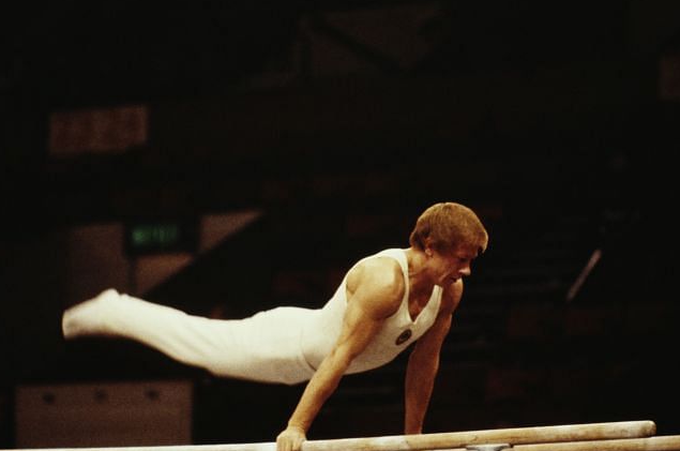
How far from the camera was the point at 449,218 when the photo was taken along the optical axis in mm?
6354

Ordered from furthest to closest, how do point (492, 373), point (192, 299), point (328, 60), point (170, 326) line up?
point (328, 60), point (192, 299), point (492, 373), point (170, 326)

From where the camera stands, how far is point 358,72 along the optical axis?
17.2 m

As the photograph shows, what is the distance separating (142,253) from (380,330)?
1129 cm

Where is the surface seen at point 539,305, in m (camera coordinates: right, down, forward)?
(1.30, 0.52, 13.02)

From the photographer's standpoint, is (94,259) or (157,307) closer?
(157,307)

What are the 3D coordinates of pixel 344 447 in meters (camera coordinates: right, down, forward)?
(0.01, 0.66, 5.91)

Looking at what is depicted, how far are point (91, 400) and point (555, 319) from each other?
2.94m

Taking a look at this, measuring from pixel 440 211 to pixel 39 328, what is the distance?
11.4m

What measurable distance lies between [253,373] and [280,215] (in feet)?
30.3

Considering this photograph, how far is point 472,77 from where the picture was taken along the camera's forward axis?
14968 millimetres

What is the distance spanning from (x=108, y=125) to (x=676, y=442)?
33.1 ft

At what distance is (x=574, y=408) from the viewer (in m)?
11.2

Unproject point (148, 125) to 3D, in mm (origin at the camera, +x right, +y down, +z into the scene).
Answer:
(-1511, -785, 15735)

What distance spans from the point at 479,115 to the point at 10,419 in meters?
4.38

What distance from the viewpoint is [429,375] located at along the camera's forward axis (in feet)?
23.3

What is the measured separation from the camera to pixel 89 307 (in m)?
7.88

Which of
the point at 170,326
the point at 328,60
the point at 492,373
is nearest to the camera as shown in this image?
the point at 170,326

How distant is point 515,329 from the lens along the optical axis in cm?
1266

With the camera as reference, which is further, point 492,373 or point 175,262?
point 175,262

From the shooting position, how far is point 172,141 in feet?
51.8

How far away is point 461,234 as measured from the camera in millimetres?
6318
